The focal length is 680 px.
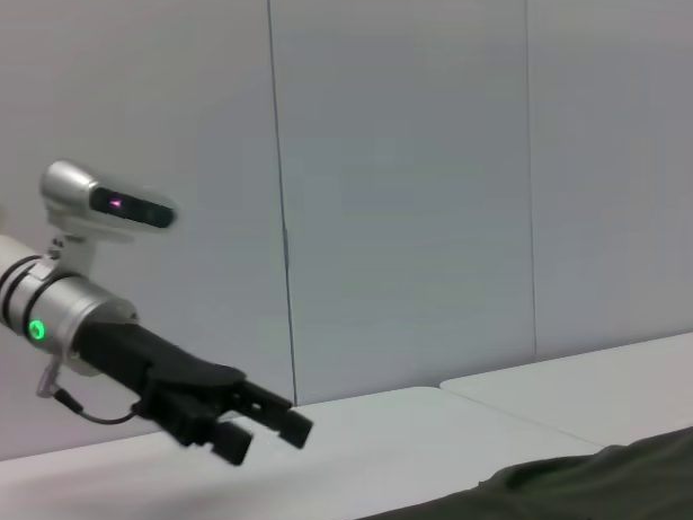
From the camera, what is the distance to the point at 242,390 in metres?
0.510

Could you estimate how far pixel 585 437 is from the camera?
69.2cm

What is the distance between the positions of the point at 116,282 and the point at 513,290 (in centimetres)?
56.6

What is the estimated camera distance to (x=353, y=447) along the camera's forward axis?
704mm

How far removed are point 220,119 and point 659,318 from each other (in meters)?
0.803

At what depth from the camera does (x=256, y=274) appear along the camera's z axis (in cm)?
84.5

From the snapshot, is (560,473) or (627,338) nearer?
(560,473)

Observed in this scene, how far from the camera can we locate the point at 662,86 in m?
1.114

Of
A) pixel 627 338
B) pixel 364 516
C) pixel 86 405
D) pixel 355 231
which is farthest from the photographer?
pixel 627 338

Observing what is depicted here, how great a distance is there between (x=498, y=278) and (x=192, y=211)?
461 millimetres

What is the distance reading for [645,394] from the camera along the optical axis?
0.828 meters

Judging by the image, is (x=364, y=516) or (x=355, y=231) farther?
(x=355, y=231)

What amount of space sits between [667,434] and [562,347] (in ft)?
1.343

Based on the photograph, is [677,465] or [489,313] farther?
[489,313]

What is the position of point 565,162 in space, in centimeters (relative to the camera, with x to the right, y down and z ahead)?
(33.3, -14.8, 104.6)

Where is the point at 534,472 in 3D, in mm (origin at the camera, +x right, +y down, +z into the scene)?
(160, 181, 584)

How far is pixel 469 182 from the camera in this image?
38.32 inches

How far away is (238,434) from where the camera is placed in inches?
18.27

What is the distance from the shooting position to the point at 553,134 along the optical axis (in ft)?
3.389

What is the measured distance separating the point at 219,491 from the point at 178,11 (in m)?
0.520

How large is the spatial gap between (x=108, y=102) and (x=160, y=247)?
169 mm

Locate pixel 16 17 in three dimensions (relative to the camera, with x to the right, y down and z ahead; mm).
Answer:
(-338, -249, 709)

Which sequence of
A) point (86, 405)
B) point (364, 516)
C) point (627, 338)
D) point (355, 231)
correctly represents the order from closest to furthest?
point (364, 516) → point (86, 405) → point (355, 231) → point (627, 338)
